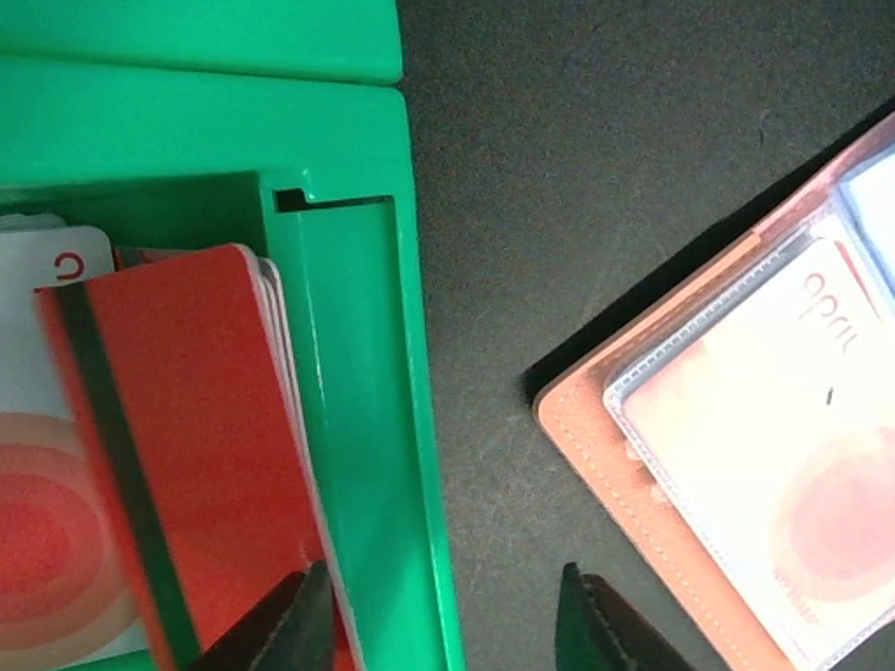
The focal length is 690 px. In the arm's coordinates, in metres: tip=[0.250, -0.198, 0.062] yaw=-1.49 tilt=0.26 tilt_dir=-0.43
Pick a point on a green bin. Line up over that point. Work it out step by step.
Green bin: at (290, 169)
Going straight down, the gripper lands at: (432, 542)
Offset right in the image ~ -0.019 m
Offset up in the image ~ 0.059 m
Image right, in the arm's axes = (cos(yaw), sin(yaw)) = (cos(-1.49), sin(-1.49)) = (0.081, -0.997)
Image up, in the arm's axes = (-sin(yaw), cos(yaw)) = (0.997, 0.081)
Move = offset right * image right + offset up * image up = -0.019 * (0.081, -0.997) + 0.059 * (0.997, 0.081) = (0.057, 0.024) m
Target = tip + move = (0.250, -0.198) + (0.057, 0.024) = (0.307, -0.174) m
Length of the move = sqrt(0.057**2 + 0.024**2) = 0.062 m
Lined up before moving (within 0.02 m)? 0.062 >= 0.02, so no
